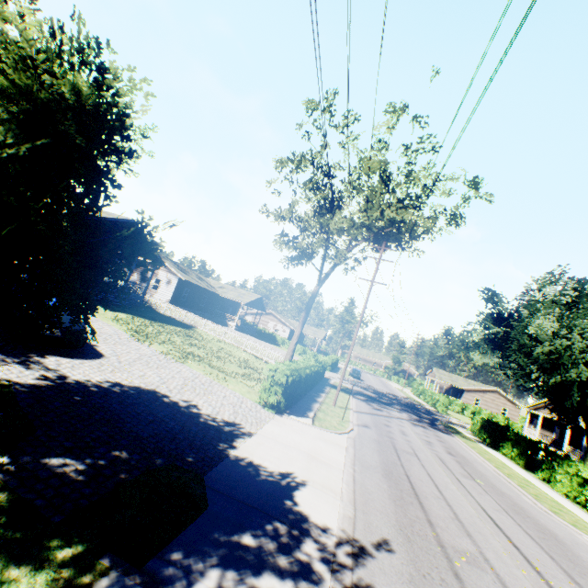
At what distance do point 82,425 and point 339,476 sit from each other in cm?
731

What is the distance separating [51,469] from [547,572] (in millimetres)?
12124

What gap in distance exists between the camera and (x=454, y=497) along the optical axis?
10938mm

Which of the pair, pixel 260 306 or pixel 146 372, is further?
pixel 260 306

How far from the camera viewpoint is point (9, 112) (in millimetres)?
3434

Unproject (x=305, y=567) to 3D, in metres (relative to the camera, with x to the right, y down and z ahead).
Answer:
(0.20, 4.77, 5.13)

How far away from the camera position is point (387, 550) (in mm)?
6402

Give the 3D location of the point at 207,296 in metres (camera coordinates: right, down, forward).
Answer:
(-12.98, 0.34, 43.97)

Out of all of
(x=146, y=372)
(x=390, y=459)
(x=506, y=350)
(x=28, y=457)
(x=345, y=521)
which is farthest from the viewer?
(x=506, y=350)

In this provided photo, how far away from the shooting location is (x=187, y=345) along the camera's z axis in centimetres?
2042

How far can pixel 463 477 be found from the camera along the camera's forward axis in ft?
45.8

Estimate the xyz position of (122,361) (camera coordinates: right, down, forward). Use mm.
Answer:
(-6825, 2690, 11711)

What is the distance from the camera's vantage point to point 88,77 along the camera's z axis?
3.70 metres

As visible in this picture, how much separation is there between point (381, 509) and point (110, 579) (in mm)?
6877

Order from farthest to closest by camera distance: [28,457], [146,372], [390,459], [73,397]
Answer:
[390,459] → [146,372] → [73,397] → [28,457]

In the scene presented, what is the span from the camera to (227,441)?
899cm

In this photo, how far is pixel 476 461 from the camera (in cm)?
1833

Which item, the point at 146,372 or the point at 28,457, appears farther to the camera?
the point at 146,372

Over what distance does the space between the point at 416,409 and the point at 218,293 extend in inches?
1216

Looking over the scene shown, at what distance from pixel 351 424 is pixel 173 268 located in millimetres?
28658

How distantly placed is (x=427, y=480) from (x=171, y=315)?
27.1 meters

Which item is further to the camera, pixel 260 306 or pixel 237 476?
pixel 260 306

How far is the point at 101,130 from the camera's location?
4.34 meters
